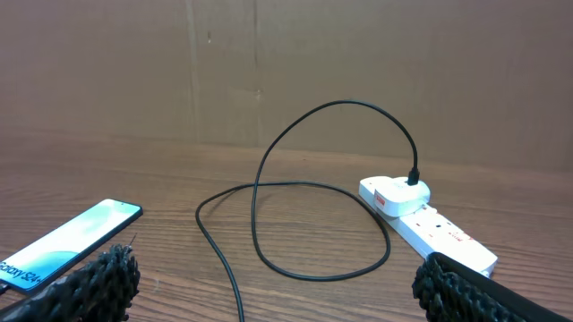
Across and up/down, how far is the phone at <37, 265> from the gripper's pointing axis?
11.0 inches to the left, then 6.8 inches down
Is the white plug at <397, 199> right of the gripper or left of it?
Right
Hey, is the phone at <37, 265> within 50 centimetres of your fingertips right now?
Yes
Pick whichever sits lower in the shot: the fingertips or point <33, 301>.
Point <33, 301>
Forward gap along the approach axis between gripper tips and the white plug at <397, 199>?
9.7 inches
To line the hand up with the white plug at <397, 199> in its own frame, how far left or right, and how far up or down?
5.7 inches to the right, then 5.1 inches down
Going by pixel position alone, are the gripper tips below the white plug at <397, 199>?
Yes
